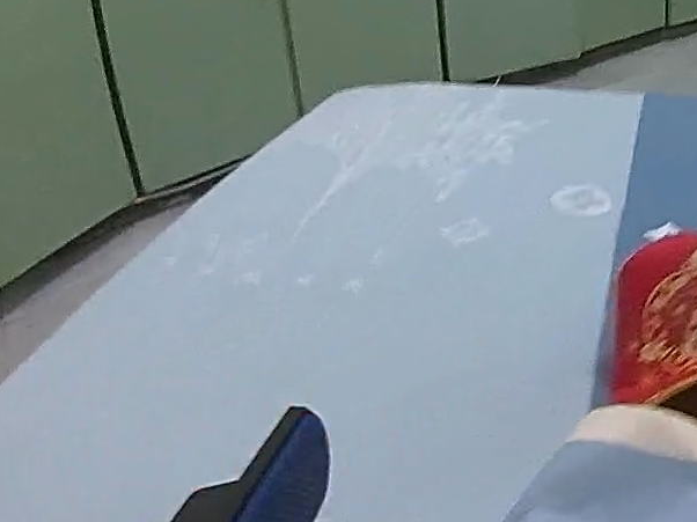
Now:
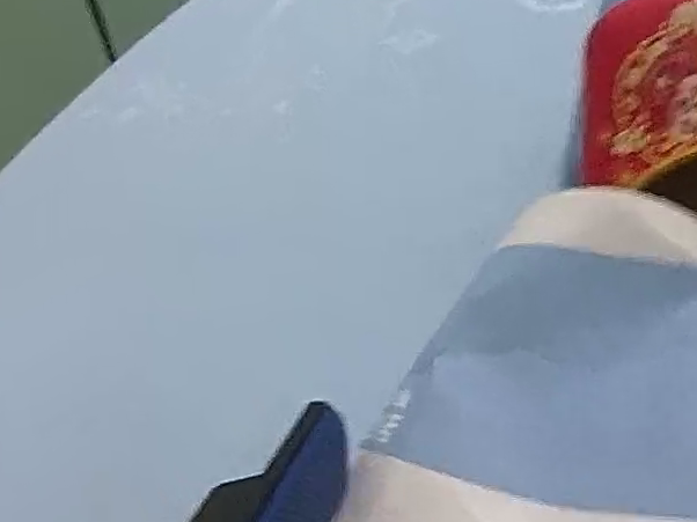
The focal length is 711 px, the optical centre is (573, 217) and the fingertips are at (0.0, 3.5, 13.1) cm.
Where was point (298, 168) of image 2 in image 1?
[371, 345]
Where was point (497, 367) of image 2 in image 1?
out of view
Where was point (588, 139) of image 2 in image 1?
[620, 344]
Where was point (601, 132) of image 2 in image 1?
[631, 342]
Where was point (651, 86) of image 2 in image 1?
[670, 312]
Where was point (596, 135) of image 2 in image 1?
[627, 344]
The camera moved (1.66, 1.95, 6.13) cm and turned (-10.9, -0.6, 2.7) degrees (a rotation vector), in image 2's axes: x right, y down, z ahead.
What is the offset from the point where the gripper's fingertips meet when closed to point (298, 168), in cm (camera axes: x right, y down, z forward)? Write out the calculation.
Same point in image 1: (371, 345)
Lens distortion: too large to triangulate
Depth by eye ≈ 23.2 cm
Right of the camera ≈ -9.5 cm
Down from the camera ≈ -1.7 cm
From the fingertips = (right, down, depth) - fingertips = (-9.5, -1.7, 23.2) - (0.0, 3.5, 13.1) = (-9.5, -5.2, 10.1) cm
Between the fingers? no
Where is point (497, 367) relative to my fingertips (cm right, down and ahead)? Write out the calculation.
Same point in image 1: out of view, so can't triangulate
Depth by eye ≈ 11.8 cm
Right of the camera = (x - centre x) * depth / focal length = (497 - 573) * 11.8 / 711 = -1.3 cm
Down from the camera = (y - centre y) * depth / focal length = (367 - 217) * 11.8 / 711 = 2.5 cm
From the fingertips = (right, down, depth) - fingertips = (-1.3, 2.5, 11.8) - (0.0, 3.5, 13.1) = (-1.3, -1.0, -1.3) cm
Between the fingers? maybe
